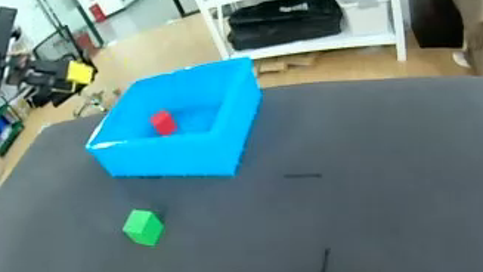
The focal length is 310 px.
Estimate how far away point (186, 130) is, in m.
0.486
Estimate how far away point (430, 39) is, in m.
1.424
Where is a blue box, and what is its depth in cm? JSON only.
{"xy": [157, 160], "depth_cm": 40.1}
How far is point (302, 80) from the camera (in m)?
1.705
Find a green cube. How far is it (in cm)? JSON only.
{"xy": [144, 223], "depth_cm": 35.0}
